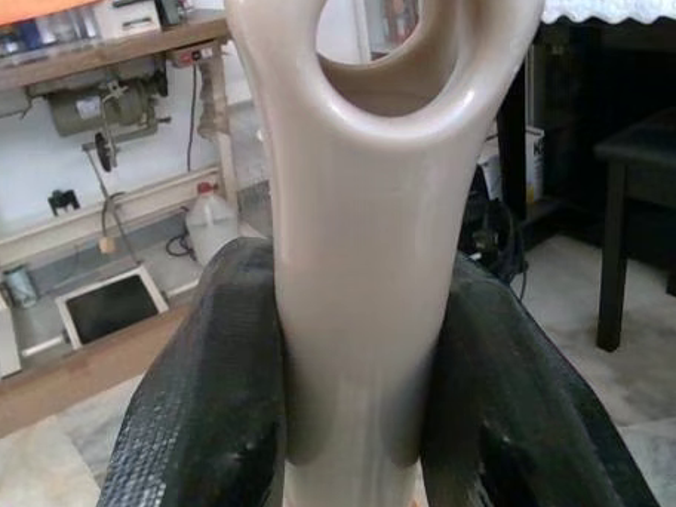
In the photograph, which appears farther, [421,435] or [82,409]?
[82,409]

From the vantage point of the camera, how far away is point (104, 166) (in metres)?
1.226

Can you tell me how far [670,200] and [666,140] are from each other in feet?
0.328

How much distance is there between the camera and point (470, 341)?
73 millimetres

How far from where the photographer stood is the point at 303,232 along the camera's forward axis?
2.47 inches

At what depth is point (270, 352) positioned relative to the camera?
0.225 ft

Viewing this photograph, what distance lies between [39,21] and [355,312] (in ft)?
4.768

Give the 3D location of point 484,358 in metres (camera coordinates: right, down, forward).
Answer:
(0.017, 0.012, 0.070)

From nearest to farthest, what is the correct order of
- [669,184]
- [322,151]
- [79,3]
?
[322,151]
[669,184]
[79,3]

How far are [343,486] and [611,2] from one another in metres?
1.061

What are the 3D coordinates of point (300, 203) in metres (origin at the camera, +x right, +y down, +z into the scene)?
(-0.004, -0.005, 0.061)

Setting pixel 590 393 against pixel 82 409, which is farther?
pixel 82 409

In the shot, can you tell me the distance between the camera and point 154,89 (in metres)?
1.472

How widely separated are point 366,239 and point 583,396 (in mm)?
30

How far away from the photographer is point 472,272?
0.082m

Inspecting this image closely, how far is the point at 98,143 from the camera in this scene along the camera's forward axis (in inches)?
47.65

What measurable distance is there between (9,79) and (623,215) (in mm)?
1133

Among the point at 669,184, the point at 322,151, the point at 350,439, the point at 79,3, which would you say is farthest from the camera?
the point at 79,3

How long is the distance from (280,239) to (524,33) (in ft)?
0.109

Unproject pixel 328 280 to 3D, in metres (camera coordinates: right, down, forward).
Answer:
(-0.001, 0.003, 0.064)

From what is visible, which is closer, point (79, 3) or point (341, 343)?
point (341, 343)

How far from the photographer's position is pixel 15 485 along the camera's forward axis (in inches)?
42.51

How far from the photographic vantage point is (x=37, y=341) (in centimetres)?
141.4
